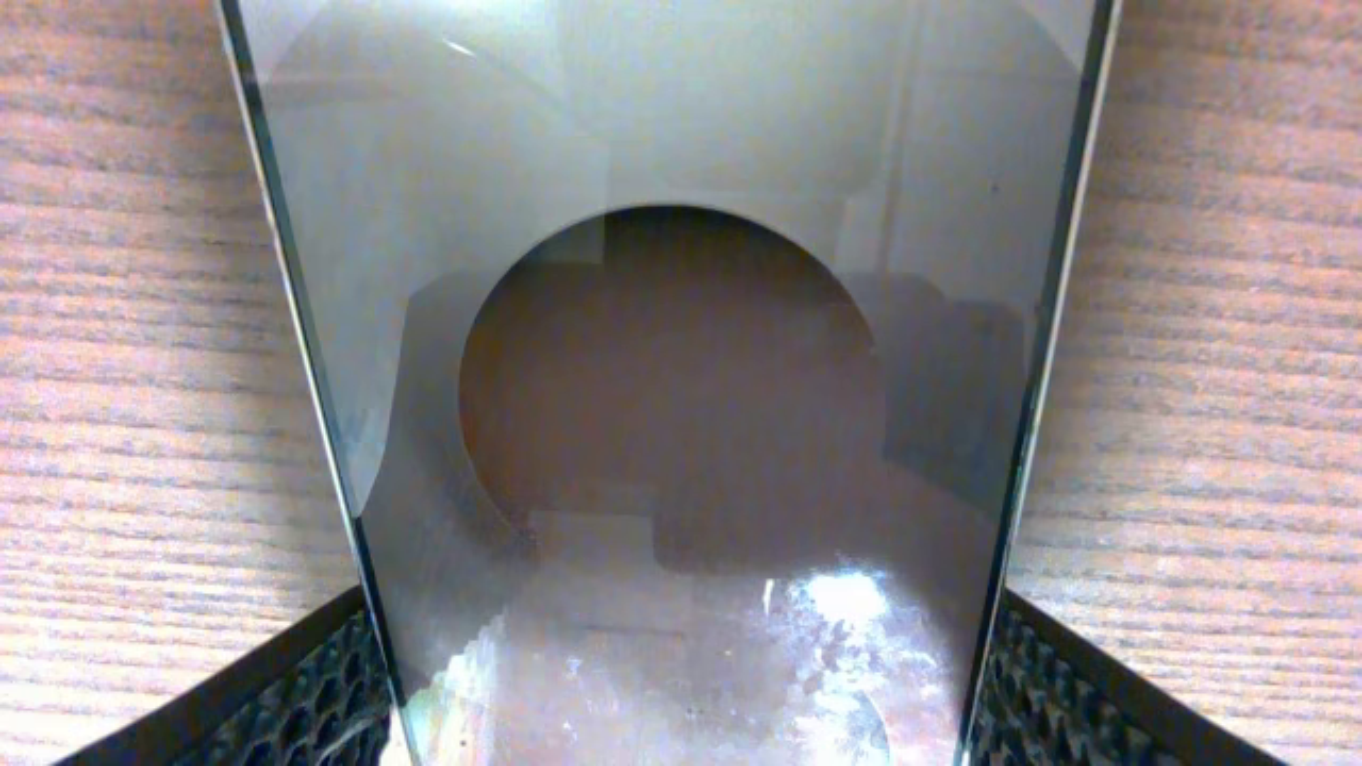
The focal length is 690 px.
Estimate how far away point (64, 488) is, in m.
0.09
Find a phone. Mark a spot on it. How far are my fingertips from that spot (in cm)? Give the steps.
Where the fingertips would meet: at (679, 628), depth ~ 9.5 cm
Phone: at (673, 226), depth ~ 6.8 cm
Forward = object depth - fingertip depth = 6.8 - 9.5 = -2.7 cm
Right of the fingertips ~ 0.0 cm
Down from the fingertips ~ -4.9 cm
Straight-line distance = sqrt(forward**2 + right**2 + down**2) = sqrt((-2.7)**2 + 0.0**2 + (-4.9)**2) = 5.6 cm
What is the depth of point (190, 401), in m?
0.09
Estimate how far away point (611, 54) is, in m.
0.06
